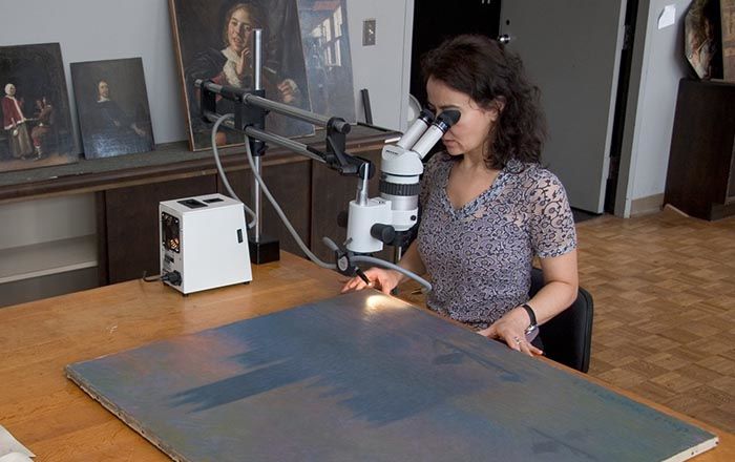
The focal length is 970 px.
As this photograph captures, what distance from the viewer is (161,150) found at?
3.42 m

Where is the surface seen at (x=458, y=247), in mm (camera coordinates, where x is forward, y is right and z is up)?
(2229, 209, -37)

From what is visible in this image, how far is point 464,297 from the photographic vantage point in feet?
7.38

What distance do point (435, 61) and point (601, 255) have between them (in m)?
2.95

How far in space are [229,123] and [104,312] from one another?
0.54 m

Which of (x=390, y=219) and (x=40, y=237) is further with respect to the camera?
(x=40, y=237)

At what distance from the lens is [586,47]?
5.46 meters

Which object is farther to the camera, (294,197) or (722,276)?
(722,276)

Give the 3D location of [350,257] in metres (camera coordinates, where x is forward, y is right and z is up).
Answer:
(1.85, -0.03, -0.05)

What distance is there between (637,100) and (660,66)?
25 cm

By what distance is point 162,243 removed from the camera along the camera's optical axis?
212cm

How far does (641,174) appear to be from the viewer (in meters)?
5.65

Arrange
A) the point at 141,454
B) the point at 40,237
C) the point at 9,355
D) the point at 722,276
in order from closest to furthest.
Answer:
the point at 141,454 < the point at 9,355 < the point at 40,237 < the point at 722,276

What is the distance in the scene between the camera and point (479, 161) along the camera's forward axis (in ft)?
7.39

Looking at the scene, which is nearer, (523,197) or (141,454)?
(141,454)

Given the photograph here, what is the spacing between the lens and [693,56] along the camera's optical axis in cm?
552

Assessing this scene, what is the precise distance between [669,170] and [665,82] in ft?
1.82

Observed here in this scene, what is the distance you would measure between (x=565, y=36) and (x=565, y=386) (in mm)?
4201

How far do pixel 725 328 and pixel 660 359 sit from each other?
0.50 m

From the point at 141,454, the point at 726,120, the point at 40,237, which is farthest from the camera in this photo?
the point at 726,120

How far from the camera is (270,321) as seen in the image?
1903mm

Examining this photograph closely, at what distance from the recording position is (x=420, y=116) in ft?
5.93

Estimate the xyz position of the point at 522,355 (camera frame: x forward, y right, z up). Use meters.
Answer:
(1.77, 0.28, -0.23)
